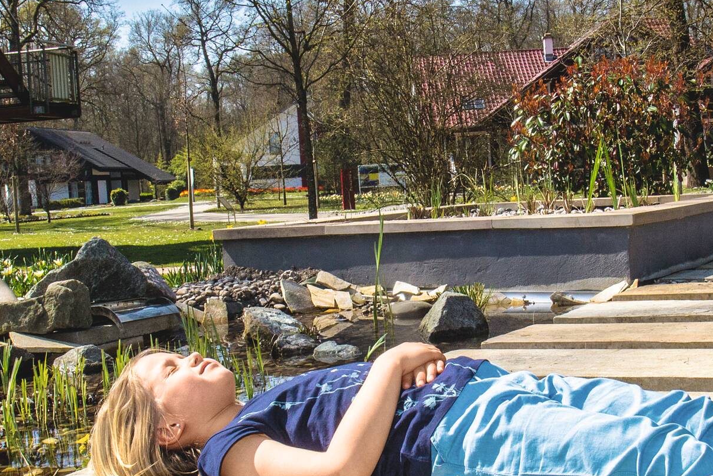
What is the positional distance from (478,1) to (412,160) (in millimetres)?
20594

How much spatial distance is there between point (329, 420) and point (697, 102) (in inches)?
534

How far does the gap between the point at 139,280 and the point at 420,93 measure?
5165 mm

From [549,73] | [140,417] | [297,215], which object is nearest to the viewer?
[140,417]

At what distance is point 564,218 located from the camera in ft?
23.7

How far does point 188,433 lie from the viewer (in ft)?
8.81

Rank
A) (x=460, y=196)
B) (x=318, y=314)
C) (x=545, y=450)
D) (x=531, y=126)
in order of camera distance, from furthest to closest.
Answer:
(x=460, y=196) > (x=531, y=126) > (x=318, y=314) > (x=545, y=450)

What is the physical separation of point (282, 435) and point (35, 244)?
17.2 metres

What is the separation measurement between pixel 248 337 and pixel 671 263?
128 inches

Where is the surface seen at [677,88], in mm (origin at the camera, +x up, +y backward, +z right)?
(1473, -9989, 3177)

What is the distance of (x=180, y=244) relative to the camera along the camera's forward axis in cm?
1755

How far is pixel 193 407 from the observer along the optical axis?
8.72 ft

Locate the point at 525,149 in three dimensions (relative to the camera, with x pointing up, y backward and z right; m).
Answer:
(0.83, -9.55, 1.59)

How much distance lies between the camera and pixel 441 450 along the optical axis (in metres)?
2.29

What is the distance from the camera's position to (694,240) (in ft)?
26.2

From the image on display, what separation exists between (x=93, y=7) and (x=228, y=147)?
24.0ft

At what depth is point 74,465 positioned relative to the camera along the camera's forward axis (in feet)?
12.8

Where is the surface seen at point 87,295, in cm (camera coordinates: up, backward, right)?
(-37, -646, -168)

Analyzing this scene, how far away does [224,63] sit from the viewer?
44871 mm

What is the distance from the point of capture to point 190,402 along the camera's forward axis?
2.65 metres

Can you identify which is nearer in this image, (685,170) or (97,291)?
(97,291)

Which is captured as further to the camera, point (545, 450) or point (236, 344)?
point (236, 344)

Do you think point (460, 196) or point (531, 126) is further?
point (460, 196)
